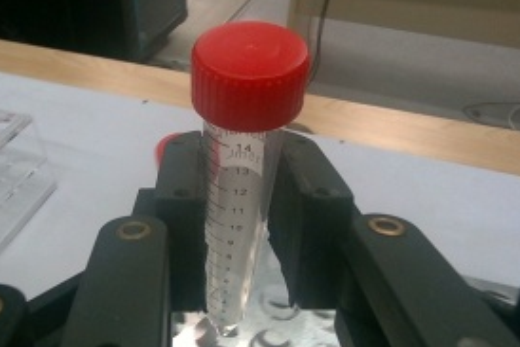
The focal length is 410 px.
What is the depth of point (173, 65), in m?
1.870
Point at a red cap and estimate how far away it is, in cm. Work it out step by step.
Position in the image: (249, 61)
Edges: (192, 76), (306, 76)
Apparent size = 306 − 192 = 114 px
Real size ≈ 1.7 cm
Distance from the camera = focal length × real size / apparent size = 410 × 1.7 / 114 = 6.1 cm
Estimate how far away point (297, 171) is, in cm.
8.3
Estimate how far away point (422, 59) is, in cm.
195.3
